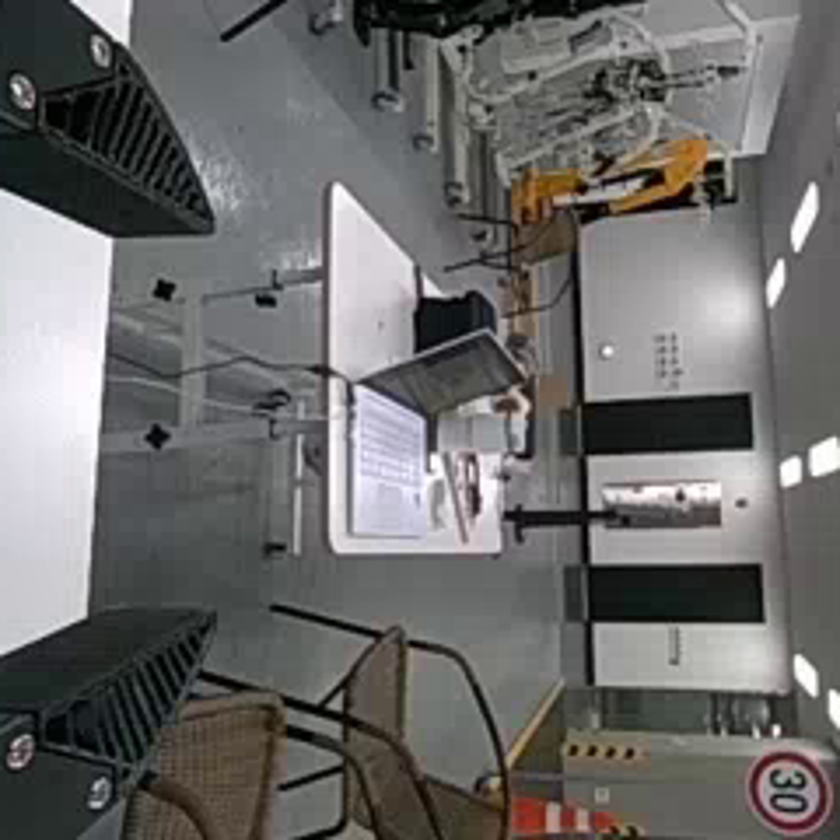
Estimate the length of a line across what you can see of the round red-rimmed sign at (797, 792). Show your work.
Real size ≈ 43.9 cm
Endpoints: (750, 792), (831, 792)
Size in the image = 831 − 750 = 81 px
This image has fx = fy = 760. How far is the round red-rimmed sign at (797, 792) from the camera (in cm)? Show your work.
Depth = focal length × real size / size in the image = 760 × 43.9 / 81 = 411.9 cm
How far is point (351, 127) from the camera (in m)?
3.168
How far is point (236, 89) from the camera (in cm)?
228.7
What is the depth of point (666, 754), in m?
7.387
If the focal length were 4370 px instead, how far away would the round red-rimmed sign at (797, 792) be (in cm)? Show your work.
Depth = focal length × real size / size in the image = 4370 × 43.9 / 81 = 2368.4 cm
